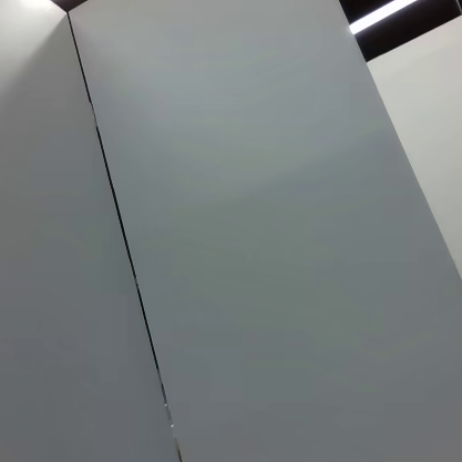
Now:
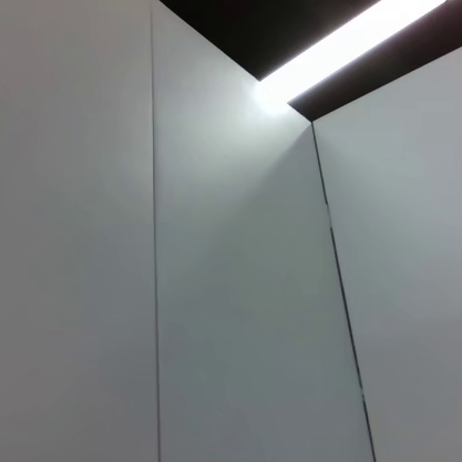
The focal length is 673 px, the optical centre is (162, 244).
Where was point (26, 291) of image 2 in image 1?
out of view
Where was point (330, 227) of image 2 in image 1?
[96, 126]
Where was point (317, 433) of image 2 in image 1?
[96, 334]
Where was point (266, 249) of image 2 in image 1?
[28, 153]
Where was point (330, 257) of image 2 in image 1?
[98, 157]
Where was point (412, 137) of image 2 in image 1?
[167, 28]
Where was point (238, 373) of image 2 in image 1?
[8, 287]
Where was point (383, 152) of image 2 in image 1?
[141, 44]
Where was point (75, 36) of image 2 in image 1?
out of view
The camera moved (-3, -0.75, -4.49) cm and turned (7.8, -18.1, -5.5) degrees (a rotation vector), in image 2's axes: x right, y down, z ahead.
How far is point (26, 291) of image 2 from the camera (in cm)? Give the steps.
Match in image 1: out of view, so can't triangulate
Depth by eye ≈ 60.0 cm
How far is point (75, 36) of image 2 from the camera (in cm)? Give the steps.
Match in image 1: out of view, so can't triangulate
Depth by eye ≈ 80.1 cm
